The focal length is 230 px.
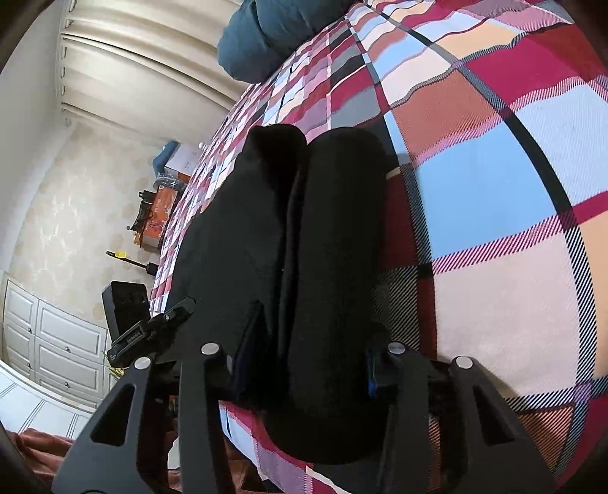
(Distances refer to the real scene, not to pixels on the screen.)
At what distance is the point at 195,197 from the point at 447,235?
0.88 meters

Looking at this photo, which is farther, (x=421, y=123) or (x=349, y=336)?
(x=421, y=123)

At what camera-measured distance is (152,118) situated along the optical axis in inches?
61.72

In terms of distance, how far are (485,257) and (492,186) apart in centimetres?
3.4

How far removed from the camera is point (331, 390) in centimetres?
7.6

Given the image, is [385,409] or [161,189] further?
[161,189]

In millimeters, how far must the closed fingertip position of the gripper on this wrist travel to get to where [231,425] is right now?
168

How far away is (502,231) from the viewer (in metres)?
0.07

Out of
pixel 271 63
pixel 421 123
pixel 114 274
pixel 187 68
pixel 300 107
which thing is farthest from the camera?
pixel 114 274

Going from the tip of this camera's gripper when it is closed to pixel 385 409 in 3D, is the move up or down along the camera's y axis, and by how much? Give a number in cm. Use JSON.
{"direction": "down", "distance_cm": 2.9}

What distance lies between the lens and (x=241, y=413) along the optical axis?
6.71 inches

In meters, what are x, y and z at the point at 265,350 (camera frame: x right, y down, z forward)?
(-0.018, 0.048, 0.098)

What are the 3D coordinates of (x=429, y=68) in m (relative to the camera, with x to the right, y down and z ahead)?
(0.100, -0.141, 0.126)

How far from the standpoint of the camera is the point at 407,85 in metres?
0.14

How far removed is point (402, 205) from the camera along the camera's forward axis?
0.12 metres

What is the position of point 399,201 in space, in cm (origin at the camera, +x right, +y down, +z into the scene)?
(5.3, -2.4, 12.1)

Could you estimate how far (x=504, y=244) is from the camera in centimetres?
6.9

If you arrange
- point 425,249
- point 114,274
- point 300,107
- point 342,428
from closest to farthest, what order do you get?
1. point 342,428
2. point 425,249
3. point 300,107
4. point 114,274

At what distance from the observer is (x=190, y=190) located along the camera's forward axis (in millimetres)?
1079

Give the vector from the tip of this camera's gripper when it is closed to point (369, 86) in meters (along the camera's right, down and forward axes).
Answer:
(0.065, -0.198, 0.061)

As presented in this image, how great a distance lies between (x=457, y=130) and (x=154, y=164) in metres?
2.46

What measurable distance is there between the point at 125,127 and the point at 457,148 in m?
2.72

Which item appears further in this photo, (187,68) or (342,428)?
(187,68)

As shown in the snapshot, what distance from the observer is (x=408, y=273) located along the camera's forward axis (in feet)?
0.34

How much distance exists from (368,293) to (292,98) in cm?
41.5

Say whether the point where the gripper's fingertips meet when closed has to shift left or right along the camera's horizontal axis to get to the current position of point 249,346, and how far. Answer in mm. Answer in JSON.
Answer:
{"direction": "left", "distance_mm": 23}

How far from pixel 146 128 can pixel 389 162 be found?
8.237 feet
